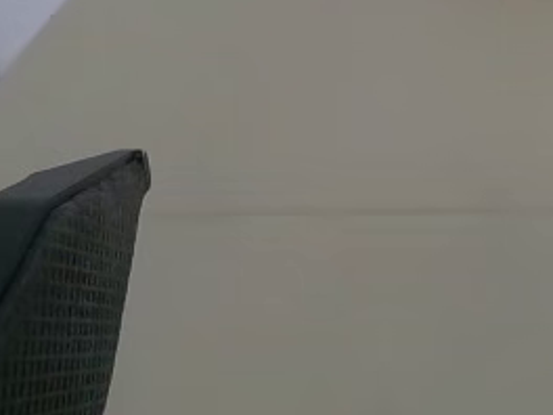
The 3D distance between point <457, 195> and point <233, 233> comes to 0.08 m.
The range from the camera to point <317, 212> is 0.30 m.
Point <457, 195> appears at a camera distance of 0.30 m.
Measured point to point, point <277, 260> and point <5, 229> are 0.21 m apart.
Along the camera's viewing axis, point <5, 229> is 0.08 m out.
